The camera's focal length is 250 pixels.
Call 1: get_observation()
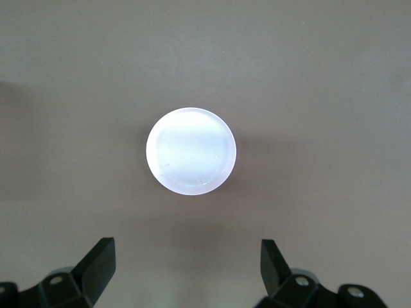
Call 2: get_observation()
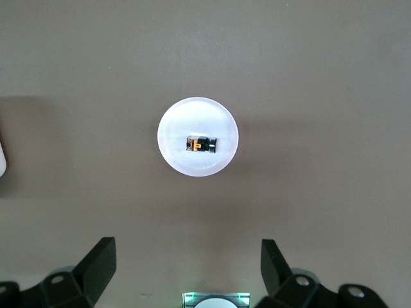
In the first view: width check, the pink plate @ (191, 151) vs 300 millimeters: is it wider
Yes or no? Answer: no
